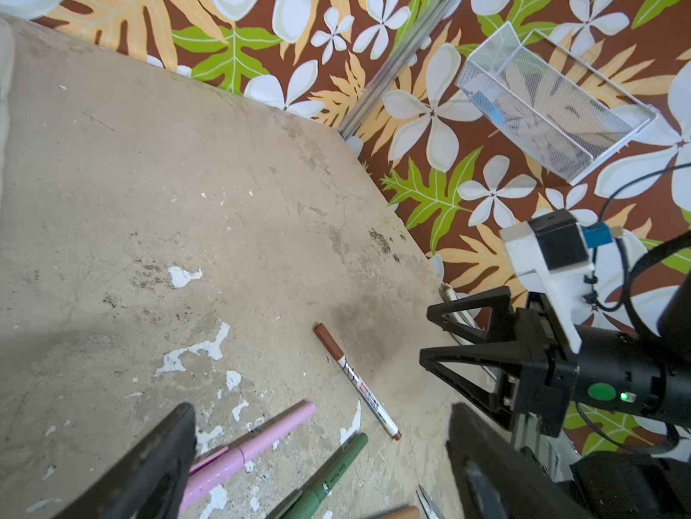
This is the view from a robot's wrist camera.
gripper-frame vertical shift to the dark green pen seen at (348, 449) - down by 18.2 cm
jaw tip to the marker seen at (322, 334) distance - 23.1 cm
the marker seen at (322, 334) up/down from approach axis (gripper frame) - down by 13.1 cm
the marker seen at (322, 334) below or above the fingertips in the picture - above
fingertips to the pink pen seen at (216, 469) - 14.8 cm
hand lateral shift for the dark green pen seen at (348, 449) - right by 2.4 cm
